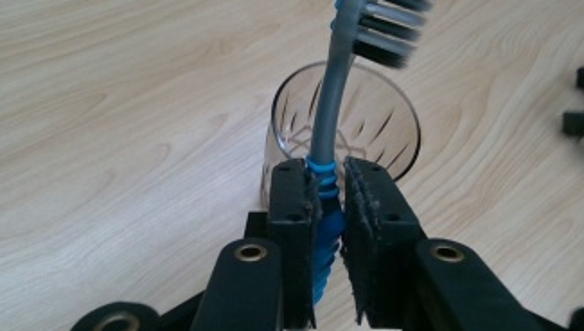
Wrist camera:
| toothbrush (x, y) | (336, 89) |
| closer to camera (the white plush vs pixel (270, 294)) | no white plush visible |
